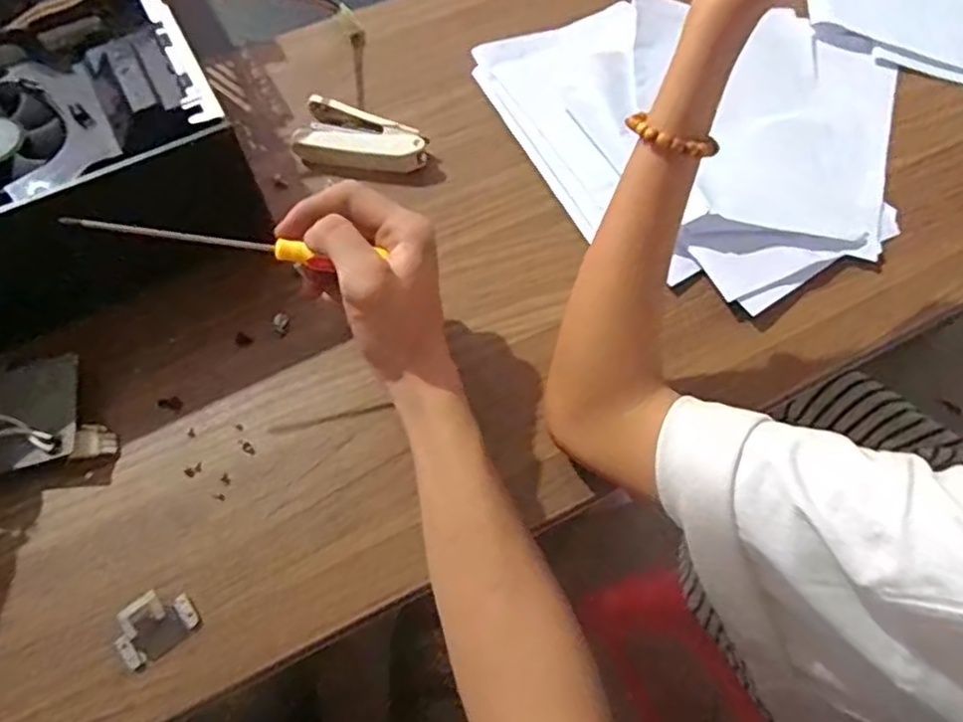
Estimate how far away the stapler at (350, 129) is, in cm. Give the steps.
Edge pixels: (299, 128), (419, 170)
Actual size ≈ 8.9 cm
Size in the image = √((419 − 299)² + (170 − 128)²) = 127 px
Focal length ≈ 670 px
Depth = focal length × actual size / size in the image = 670 × 8.9 / 127 = 47.0 cm
